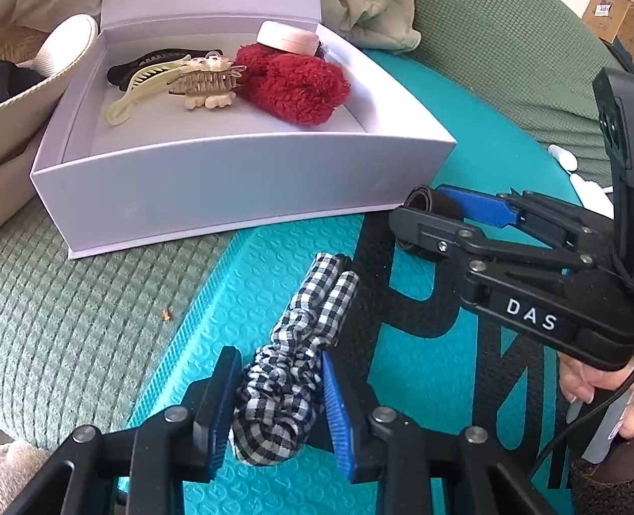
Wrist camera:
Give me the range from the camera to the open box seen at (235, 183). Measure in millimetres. 136 millimetres
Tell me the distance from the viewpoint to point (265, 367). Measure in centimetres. 10.3 centimetres
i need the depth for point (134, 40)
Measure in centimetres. 20.2 centimetres
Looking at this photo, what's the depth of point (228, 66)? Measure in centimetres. 18.9 centimetres
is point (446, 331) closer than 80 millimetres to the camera nope
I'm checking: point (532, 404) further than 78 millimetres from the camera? yep
